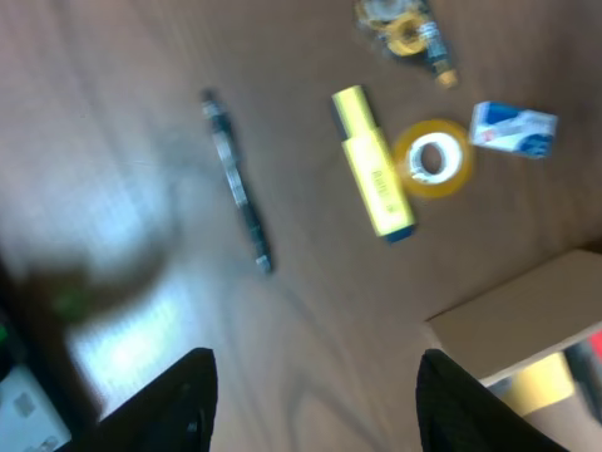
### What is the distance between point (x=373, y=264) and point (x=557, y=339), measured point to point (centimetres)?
That's roughly 13.3 centimetres.

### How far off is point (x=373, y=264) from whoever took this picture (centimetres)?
Roughly 31.5 centimetres.

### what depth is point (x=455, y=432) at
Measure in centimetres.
7.0 centimetres.

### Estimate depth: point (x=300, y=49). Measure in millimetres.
Somewhere near 296 millimetres.

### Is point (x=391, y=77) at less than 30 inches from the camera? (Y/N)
Y

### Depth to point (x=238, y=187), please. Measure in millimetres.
Depth: 309 millimetres.

